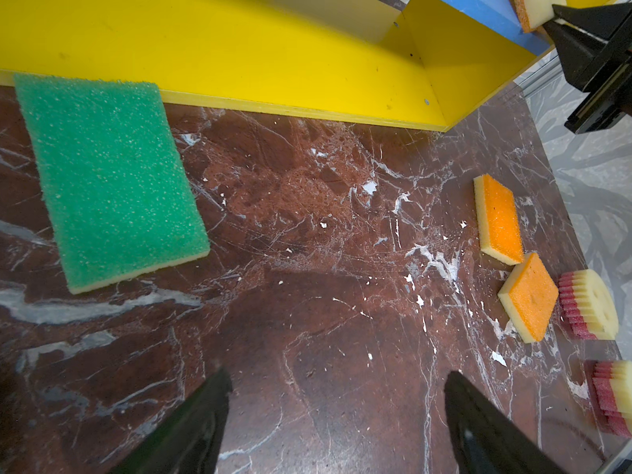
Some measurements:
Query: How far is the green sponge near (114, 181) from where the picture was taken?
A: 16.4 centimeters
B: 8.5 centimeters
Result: A: 16.4 centimeters
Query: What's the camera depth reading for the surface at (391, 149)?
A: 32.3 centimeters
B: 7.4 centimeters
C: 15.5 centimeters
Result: A: 32.3 centimeters
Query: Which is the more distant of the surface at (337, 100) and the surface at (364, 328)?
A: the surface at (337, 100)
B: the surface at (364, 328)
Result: A: the surface at (337, 100)
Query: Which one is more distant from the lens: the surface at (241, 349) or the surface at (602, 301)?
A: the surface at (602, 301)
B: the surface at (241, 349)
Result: A: the surface at (602, 301)
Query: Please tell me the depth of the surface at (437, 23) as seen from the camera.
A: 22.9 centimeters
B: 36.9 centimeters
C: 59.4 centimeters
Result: B: 36.9 centimeters
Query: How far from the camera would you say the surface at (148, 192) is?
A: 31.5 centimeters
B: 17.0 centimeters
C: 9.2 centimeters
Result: B: 17.0 centimeters
